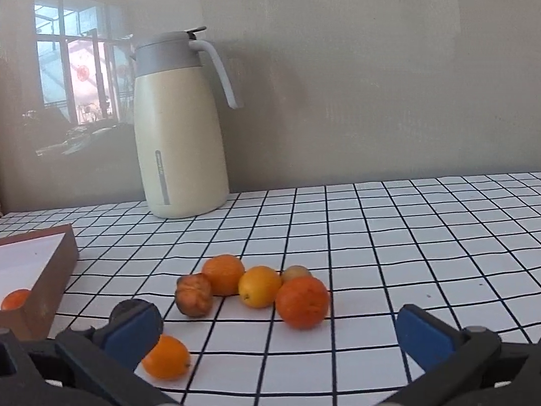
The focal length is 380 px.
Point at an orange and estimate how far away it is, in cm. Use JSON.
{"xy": [302, 299], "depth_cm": 26.0}
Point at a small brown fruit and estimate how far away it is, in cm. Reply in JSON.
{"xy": [193, 288], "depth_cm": 29.3}
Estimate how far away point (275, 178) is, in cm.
64.5
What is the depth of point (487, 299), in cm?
26.9
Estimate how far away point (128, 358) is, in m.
0.101
